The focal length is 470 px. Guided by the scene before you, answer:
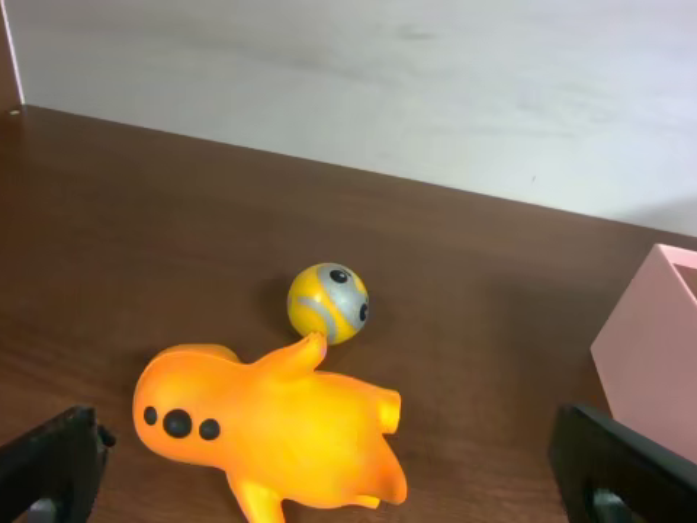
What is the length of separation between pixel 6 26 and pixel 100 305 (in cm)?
49.1

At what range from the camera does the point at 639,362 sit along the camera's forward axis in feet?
1.029

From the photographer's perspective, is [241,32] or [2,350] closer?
[2,350]

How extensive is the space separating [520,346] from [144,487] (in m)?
0.280

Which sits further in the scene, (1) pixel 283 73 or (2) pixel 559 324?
(1) pixel 283 73

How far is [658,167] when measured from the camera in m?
0.560

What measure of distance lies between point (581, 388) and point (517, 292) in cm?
11.1

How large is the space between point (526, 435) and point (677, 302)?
12.2cm

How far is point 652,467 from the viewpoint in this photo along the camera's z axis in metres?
0.069

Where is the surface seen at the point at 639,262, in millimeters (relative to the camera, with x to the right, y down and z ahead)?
(315, 1, 518)

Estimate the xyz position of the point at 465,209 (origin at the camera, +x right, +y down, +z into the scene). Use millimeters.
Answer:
(137, -61, 561)

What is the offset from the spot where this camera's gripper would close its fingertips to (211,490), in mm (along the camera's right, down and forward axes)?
(-67, 85, 146)

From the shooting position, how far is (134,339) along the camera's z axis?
1.044 ft

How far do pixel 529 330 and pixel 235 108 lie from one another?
43.9cm

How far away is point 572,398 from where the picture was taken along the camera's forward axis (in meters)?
0.335

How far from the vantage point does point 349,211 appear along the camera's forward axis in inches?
20.31

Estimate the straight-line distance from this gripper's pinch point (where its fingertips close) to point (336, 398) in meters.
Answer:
0.137

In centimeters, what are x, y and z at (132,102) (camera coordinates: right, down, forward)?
(-28.7, -21.2, 61.5)

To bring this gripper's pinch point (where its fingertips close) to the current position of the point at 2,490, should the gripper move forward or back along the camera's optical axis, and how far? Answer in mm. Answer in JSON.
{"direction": "back", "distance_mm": 30}

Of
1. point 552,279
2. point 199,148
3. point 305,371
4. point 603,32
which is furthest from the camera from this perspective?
point 199,148

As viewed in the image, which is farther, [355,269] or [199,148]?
[199,148]

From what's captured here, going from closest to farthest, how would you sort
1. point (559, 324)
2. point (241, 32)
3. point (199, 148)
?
point (559, 324) → point (241, 32) → point (199, 148)

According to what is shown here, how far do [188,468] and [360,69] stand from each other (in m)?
0.464

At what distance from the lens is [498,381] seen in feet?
1.110

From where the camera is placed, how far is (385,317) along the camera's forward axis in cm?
37.7

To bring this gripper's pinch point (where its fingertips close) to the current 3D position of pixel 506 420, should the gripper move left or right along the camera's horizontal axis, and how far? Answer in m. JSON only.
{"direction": "right", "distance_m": 0.107}

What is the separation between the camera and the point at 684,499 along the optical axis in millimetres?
63
